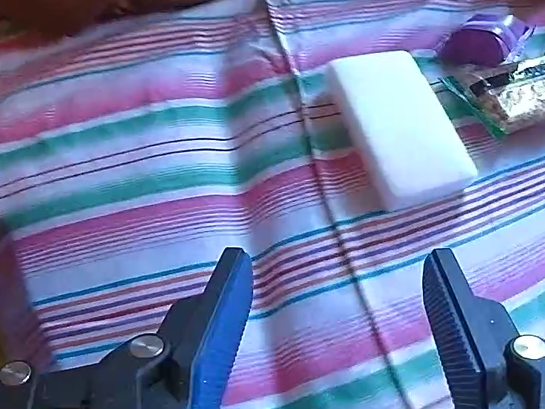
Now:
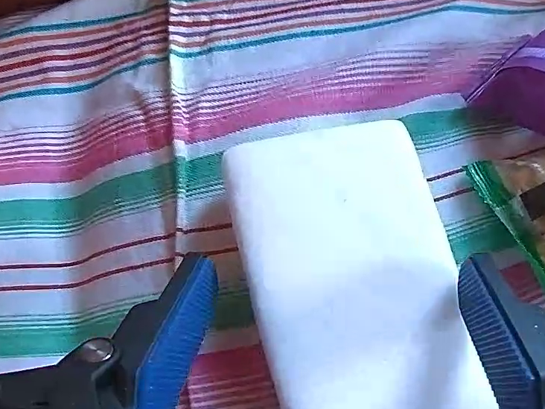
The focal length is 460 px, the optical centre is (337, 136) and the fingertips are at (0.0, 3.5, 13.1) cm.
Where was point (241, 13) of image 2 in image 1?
[310, 13]
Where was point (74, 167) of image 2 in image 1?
[224, 90]
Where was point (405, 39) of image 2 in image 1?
[401, 25]
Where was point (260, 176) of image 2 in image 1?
[350, 71]
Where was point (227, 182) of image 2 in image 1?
[329, 80]
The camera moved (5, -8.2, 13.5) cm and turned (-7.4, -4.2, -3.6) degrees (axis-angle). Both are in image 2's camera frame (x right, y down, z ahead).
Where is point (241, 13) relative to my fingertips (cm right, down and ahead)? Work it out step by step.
Same point in image 1: (310, 13)
Lens distortion: small
Corrected for the turn = (310, 13) rotated by (7.4, 4.2, 3.6) degrees = (353, -54)
Shift in x = 353 - 241 = 112 px
Pixels from centre = 353 - 337 = 16 px
Depth = (focal length * move right - pixels from centre * move ahead) / shift = (460 * 5 - 16 * 13.5) / 112 = (2300 - 216) / 112 = 2084 / 112 = 18.6 cm
Right of the camera ≈ -4.0 cm
Down from the camera ≈ -5.2 cm
From the fingertips = (right, down, depth) - fingertips = (-4.0, -5.2, 18.6) - (0.0, 3.5, 13.1) = (-4.0, -8.7, 5.5) cm
Between the fingers? no
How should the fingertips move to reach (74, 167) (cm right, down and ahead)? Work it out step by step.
Same point in image 1: (224, 90)
Lens distortion: too large to triangulate
Estimated depth ≈ 15.0 cm
Right of the camera ≈ -9.7 cm
Down from the camera ≈ 1.1 cm
From the fingertips = (right, down, depth) - fingertips = (-9.7, 1.1, 15.0) - (0.0, 3.5, 13.1) = (-9.7, -2.4, 1.9) cm
Between the fingers? no
